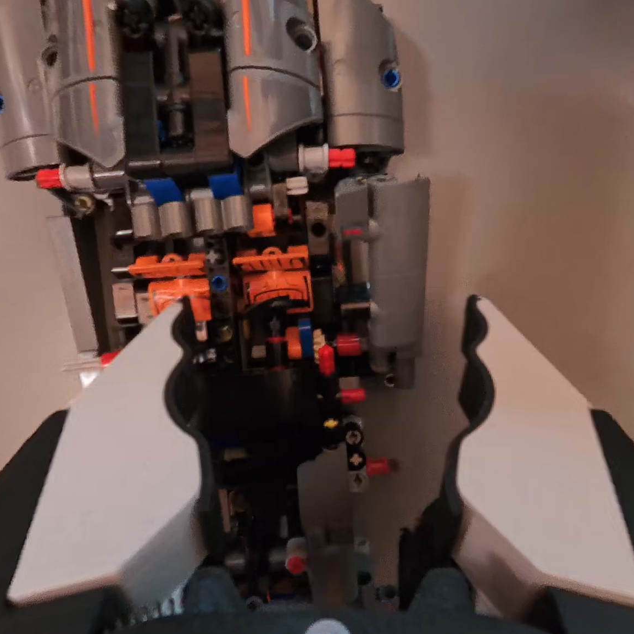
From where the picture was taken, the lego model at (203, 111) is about 111 millimetres away.
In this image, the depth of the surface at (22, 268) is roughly 177 millimetres.
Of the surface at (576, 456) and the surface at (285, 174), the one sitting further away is the surface at (285, 174).
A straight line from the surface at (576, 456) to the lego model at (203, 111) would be 109 millimetres long.
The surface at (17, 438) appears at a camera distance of 181 millimetres.
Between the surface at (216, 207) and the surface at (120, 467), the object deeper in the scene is the surface at (216, 207).
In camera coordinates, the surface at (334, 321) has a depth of 147 millimetres.
